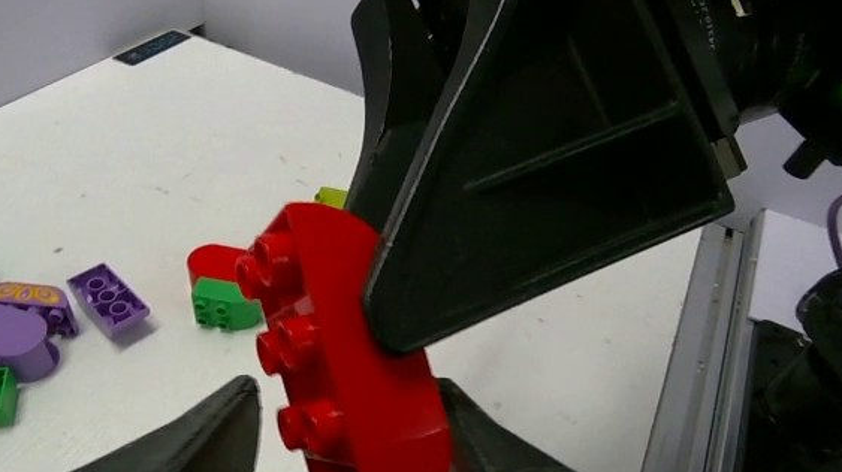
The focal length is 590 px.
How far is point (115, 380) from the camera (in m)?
0.412
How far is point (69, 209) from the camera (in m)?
0.522
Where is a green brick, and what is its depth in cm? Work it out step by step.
Position in the image: (222, 309)
Opposite edges: (223, 329), (231, 282)
Size in the image = √((231 − 223)² + (329 − 282)²) = 48 px
Physical size ≈ 3.8 cm
Distance from the camera = focal length × physical size / size in the image = 590 × 3.8 / 48 = 46.7 cm
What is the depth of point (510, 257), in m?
0.114
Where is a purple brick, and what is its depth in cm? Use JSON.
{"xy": [102, 295], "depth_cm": 43.6}
